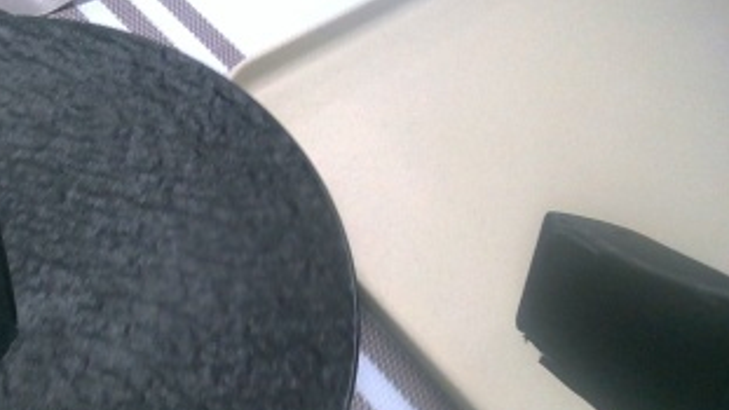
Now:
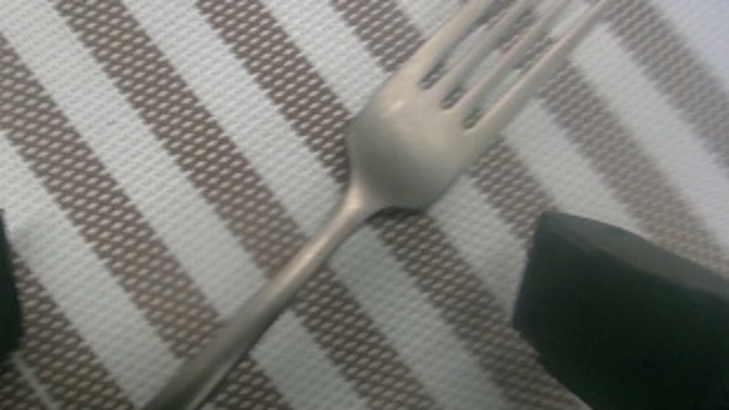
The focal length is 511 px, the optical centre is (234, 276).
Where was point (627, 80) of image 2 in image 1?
out of view
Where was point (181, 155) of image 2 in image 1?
out of view
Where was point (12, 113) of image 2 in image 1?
out of view
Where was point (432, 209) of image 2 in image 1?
out of view
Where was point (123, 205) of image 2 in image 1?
out of view
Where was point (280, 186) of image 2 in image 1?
out of view
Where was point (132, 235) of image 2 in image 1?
out of view
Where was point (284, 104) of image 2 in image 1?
out of view
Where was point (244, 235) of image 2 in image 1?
out of view
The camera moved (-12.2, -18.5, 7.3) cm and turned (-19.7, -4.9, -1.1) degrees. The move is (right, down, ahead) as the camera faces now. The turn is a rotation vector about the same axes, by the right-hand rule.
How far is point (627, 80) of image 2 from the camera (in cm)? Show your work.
Same point in image 1: out of view, so can't triangulate
Depth: about 10.6 cm
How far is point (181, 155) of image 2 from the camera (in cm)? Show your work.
Same point in image 1: out of view, so can't triangulate
Depth: about 9.9 cm
